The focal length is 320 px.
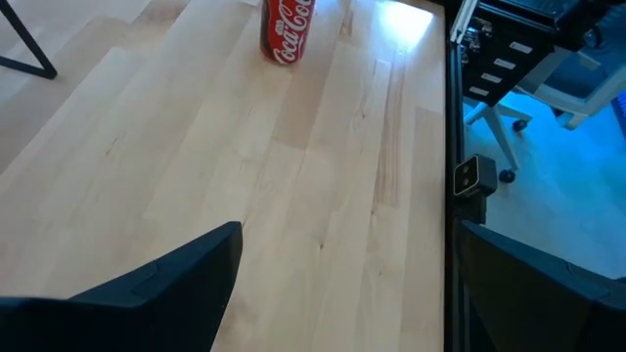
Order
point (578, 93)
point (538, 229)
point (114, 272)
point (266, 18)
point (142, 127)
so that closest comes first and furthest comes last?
point (114, 272) < point (142, 127) < point (266, 18) < point (578, 93) < point (538, 229)

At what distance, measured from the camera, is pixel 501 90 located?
748 mm

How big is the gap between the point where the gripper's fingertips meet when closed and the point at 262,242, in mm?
236

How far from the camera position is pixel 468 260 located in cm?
9.6

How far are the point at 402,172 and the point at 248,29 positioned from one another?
31.3 centimetres

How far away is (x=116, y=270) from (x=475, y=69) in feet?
2.563

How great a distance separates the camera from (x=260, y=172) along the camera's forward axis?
0.368 metres

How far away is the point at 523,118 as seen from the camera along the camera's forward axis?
170.5 cm

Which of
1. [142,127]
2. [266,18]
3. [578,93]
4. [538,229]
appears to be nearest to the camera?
[142,127]

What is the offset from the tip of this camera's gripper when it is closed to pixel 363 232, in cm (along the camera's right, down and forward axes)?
(4.4, 4.1, 25.1)

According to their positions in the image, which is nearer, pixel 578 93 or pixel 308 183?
pixel 308 183

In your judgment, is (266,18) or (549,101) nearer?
(266,18)

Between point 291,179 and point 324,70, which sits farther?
point 324,70

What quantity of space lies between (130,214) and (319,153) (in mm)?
219

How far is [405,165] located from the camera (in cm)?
41.8

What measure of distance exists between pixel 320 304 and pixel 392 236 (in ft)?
0.378

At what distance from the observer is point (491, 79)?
732 millimetres

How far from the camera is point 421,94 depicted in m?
0.491

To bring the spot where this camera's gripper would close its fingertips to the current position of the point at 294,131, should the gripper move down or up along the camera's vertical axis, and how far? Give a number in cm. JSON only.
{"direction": "up", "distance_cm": 8.0}

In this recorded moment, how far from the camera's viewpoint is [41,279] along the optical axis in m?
0.275

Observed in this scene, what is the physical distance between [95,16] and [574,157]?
2170mm

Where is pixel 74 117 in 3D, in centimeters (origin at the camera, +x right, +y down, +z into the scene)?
(-27.1, -6.9, 35.3)

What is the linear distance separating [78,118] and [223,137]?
0.160 metres

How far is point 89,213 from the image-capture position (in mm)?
308

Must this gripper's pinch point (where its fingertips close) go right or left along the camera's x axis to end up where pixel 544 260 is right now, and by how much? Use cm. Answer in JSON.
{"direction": "right", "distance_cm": 4.4}

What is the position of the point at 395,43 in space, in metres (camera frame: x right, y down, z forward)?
(0.136, -0.232, 0.539)

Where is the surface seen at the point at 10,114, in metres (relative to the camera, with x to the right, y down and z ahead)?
(-0.331, -0.070, 0.339)
